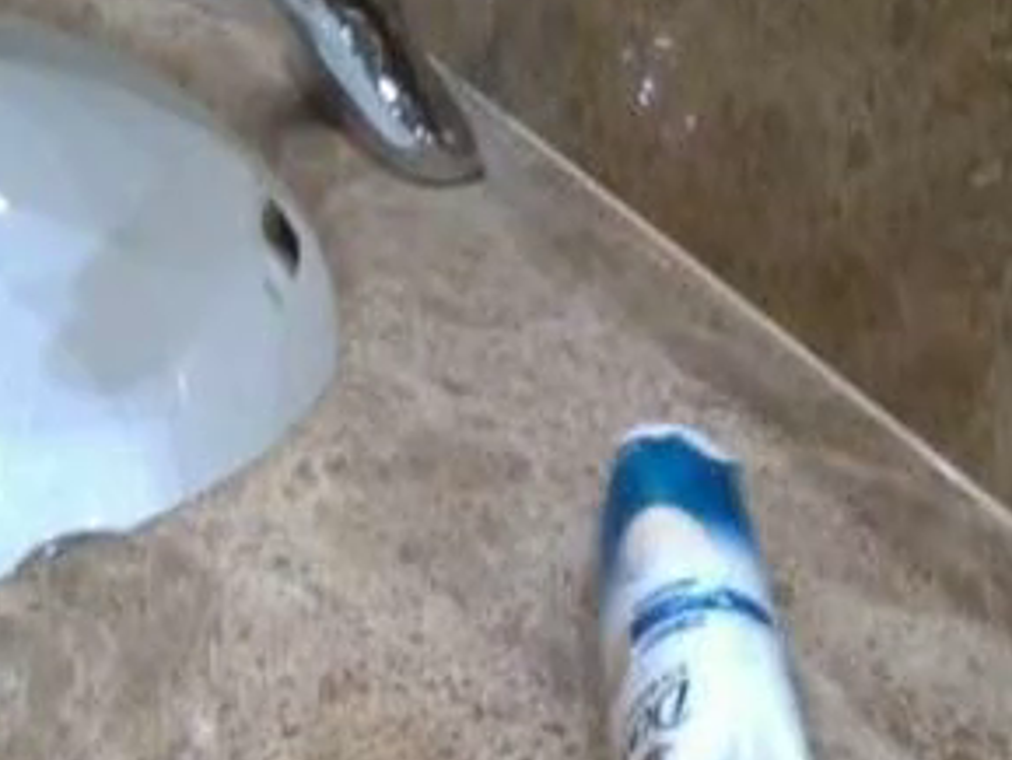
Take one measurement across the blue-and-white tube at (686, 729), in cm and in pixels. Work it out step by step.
Actual size: about 3.7 cm
Edges: (611, 738), (803, 717)
Size in the image = sqrt((803 - 611)^2 + (738 - 717)^2) = 193 px
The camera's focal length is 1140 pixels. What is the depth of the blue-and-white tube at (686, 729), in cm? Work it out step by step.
Distance from the camera = focal length * actual size / size in the image = 1140 * 3.7 / 193 = 21.9 cm
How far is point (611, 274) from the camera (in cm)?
44.9
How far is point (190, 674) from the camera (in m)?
0.254
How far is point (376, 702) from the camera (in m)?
0.257
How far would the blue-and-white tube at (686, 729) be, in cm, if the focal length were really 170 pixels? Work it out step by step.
Distance from the camera = focal length * actual size / size in the image = 170 * 3.7 / 193 = 3.3 cm
